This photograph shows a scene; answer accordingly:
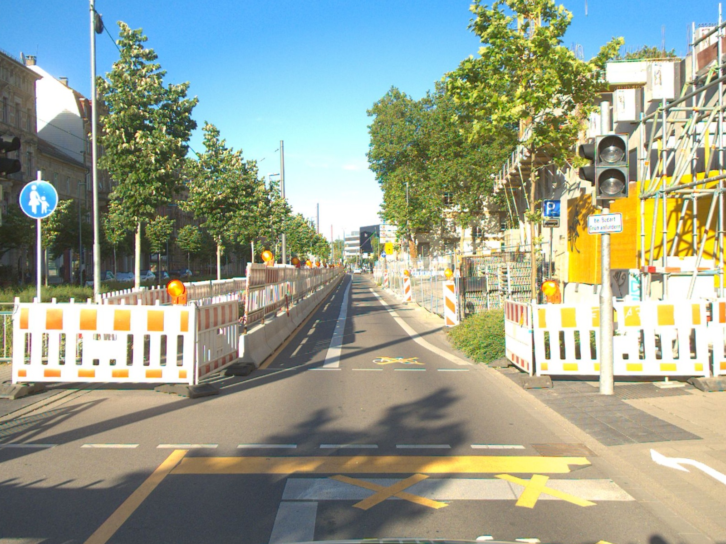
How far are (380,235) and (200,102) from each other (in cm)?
5244

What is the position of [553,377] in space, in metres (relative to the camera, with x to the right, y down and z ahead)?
(2.66, 1.40, 10.17)

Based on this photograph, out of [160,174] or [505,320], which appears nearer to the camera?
[505,320]

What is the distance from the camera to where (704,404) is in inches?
313

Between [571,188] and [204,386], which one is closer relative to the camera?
[204,386]

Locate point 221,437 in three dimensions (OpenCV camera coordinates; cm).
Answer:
(-131, 147, 684)

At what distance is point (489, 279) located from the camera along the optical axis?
22169 mm

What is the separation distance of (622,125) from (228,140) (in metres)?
15.4

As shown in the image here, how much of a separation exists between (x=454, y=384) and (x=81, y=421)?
4.79m

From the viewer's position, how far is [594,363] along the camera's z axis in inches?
380

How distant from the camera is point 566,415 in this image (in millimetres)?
7901

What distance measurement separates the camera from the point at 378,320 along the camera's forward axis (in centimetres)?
2296

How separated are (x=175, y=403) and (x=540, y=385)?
4668 mm

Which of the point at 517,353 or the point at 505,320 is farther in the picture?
the point at 505,320

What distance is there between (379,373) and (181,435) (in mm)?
4622

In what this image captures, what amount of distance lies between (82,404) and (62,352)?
299cm

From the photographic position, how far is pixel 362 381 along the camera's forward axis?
10.3 m

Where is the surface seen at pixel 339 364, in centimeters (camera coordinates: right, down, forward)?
(-40, 146, 1218)

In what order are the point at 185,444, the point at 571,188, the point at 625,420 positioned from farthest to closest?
the point at 571,188 → the point at 625,420 → the point at 185,444

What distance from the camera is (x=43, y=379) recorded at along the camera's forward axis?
30.5 ft

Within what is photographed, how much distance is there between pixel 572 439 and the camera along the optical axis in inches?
266

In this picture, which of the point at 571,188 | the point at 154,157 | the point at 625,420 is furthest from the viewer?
the point at 571,188

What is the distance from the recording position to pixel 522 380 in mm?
10030
